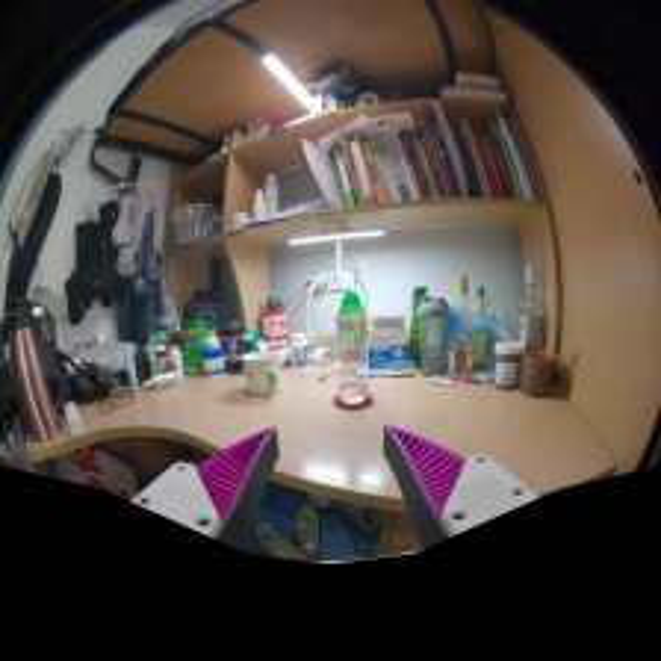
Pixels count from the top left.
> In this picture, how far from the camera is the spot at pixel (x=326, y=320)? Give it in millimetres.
1033 millimetres
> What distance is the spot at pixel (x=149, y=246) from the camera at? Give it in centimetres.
72.5 centimetres
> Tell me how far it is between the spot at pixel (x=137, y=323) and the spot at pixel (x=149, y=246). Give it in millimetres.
289 millimetres
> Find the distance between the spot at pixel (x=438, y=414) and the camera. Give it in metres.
0.448 metres
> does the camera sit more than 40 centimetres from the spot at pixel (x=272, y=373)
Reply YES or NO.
YES
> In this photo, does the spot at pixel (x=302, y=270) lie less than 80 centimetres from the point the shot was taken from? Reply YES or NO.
NO
